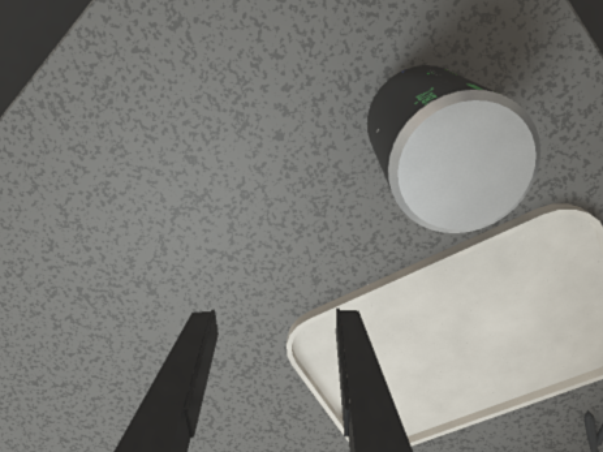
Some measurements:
the spot at pixel (375, 310) camera range ... 39.1 cm
the spot at pixel (18, 86) distance to camera ... 108.3 cm
distance from the can at (452, 149) to the tray at (482, 324) ... 22.9 cm
the tray at (482, 324) distance from viewpoint ... 39.4 cm
the can at (452, 149) depth value ... 22.0 cm
the spot at pixel (43, 37) z-depth ... 103.4 cm
